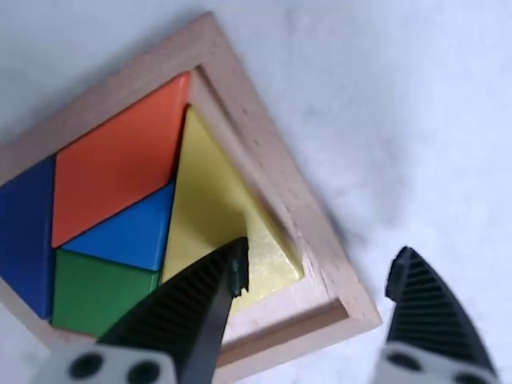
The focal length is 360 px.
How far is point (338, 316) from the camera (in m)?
0.151
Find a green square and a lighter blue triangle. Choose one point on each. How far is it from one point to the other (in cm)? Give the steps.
Green square: pixel (97, 290), depth ≈ 14.7 cm
Lighter blue triangle: pixel (130, 238), depth ≈ 13.7 cm
Gap across the image ≈ 2.8 cm
Depth gap = 14.7 - 13.7 = 1.0 cm
Straight-line distance = sqrt(gap across the image^2 + depth gap^2) = sqrt(2.8^2 + 1.0^2) = 3.0 cm
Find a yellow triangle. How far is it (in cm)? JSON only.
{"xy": [216, 211], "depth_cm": 13.2}
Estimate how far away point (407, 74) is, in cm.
10.8
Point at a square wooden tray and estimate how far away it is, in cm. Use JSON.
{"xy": [326, 308], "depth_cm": 15.4}
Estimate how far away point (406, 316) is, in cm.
9.2
